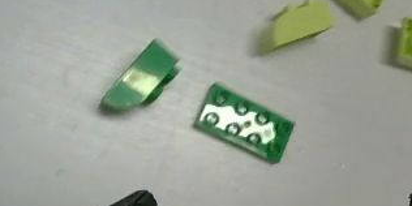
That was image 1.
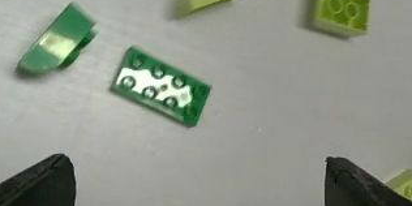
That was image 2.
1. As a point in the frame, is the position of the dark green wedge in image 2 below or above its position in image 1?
above
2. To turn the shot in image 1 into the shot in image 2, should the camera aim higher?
no
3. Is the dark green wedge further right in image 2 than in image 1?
no
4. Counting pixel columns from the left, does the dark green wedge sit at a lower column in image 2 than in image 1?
yes
